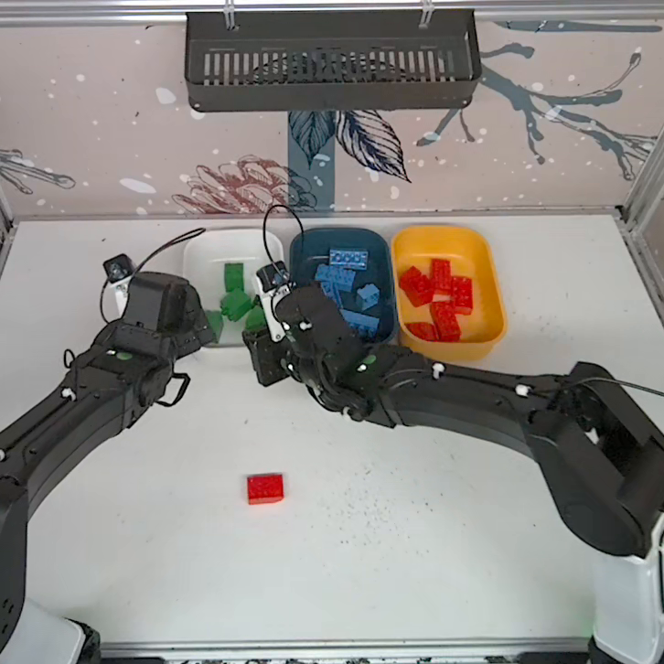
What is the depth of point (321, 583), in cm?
83.3
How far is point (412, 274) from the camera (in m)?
1.098
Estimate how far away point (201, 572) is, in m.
0.846
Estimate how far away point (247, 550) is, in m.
0.859
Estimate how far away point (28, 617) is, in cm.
54.9
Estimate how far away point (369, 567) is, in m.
0.841
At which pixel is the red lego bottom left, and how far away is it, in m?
(263, 488), 0.893 m
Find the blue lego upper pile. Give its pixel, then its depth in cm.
(358, 260), 115.2 cm
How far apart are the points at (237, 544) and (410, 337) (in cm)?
38.1
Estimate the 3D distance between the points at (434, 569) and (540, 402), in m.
0.394
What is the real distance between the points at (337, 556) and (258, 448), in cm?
18.2
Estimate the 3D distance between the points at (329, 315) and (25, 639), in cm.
39.9
